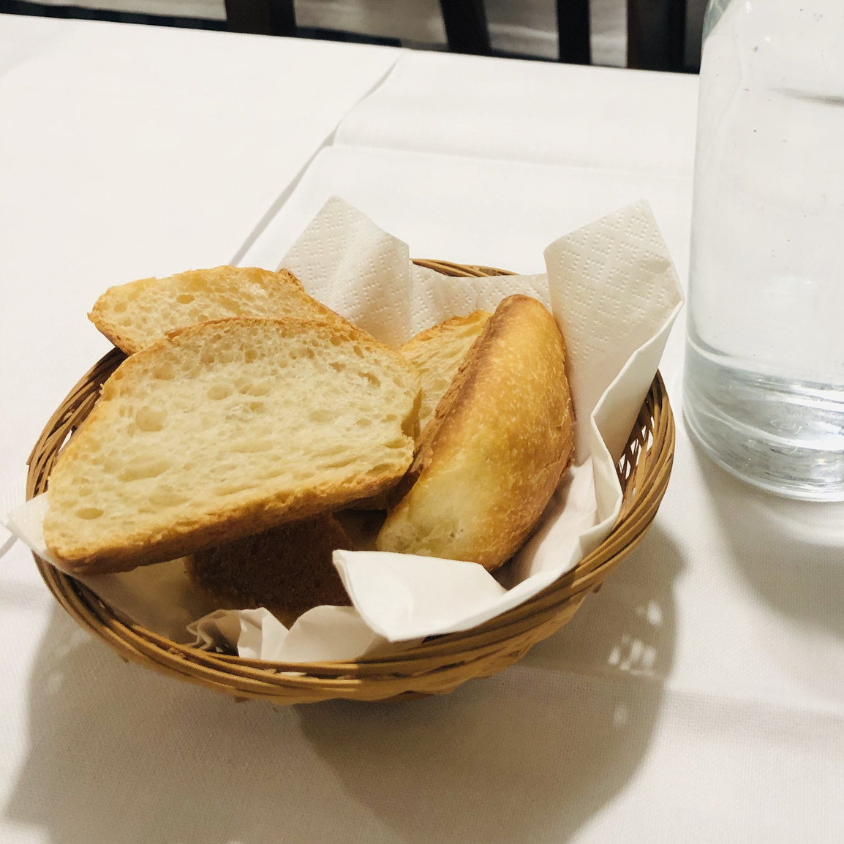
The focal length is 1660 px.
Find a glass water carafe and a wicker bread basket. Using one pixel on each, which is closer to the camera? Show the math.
Glass water carafe: at (842, 123), depth ≈ 54.7 cm
Wicker bread basket: at (404, 662), depth ≈ 46.0 cm
Compare the depths: 46.0 < 54.7
Answer: wicker bread basket
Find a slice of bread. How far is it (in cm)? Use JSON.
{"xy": [228, 438], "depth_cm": 52.4}
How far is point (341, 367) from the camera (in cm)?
55.1
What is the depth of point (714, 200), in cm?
58.3
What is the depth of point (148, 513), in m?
0.49
